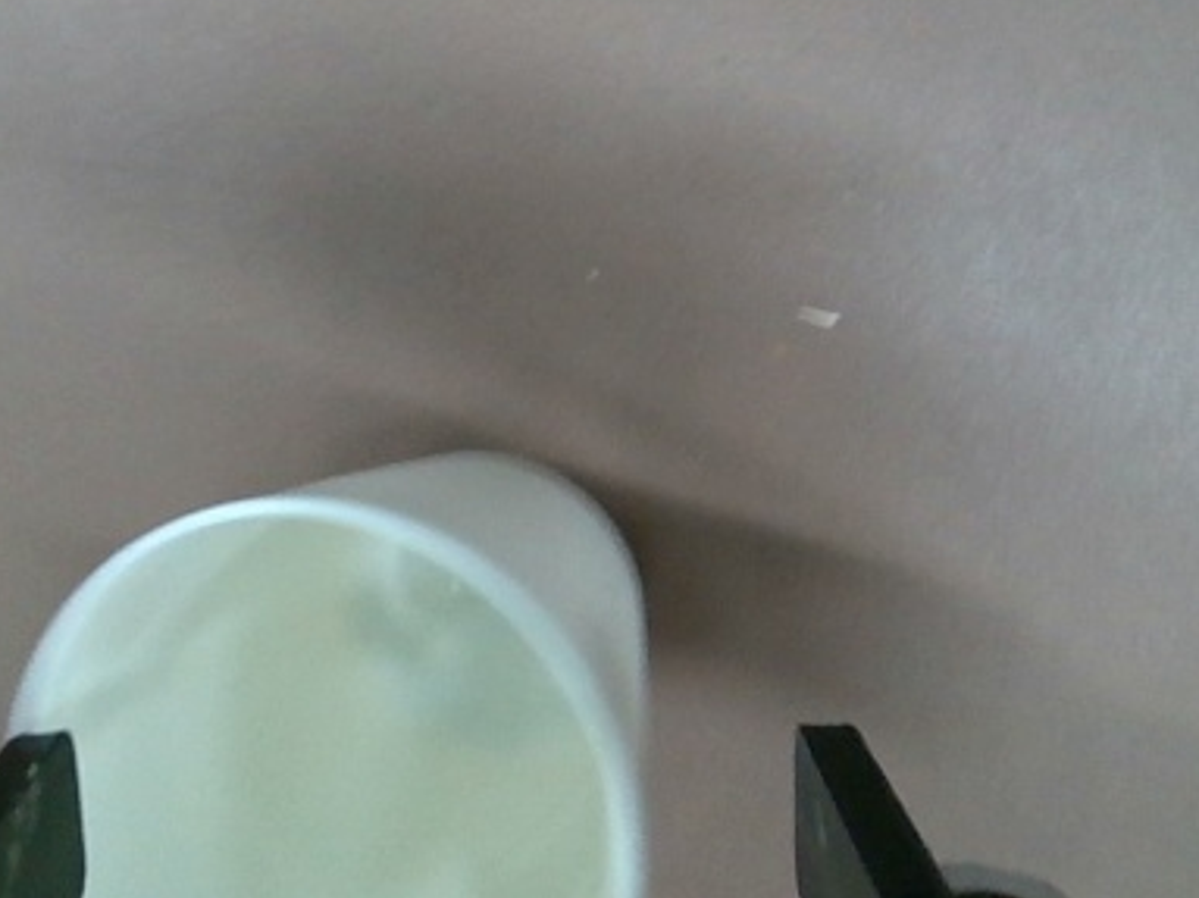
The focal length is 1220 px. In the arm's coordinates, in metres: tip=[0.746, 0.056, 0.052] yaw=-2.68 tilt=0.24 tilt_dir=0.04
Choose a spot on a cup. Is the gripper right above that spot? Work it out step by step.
Cup: at (345, 699)
Going straight down, the gripper lands at: (517, 638)
Error right in the image ≈ -0.027 m
Error up in the image ≈ -0.008 m
Image right, in the arm's axes = (cos(yaw), sin(yaw)) = (cos(-2.68), sin(-2.68)) = (-0.895, -0.445)
Image up, in the arm's axes = (-sin(yaw), cos(yaw)) = (0.445, -0.895)
Move = error right × image right + error up × image up = -0.027 × (-0.895, -0.445) + (-0.008) × (0.445, -0.895) = (0.021, 0.019) m
Target = tip + move = (0.746, 0.056) + (0.021, 0.019) = (0.767, 0.075) m
Distance to move = √(0.021² + 0.019²) = 0.028 m
Lined up (within 0.02 m)? 0.028 ≥ 0.02, so no
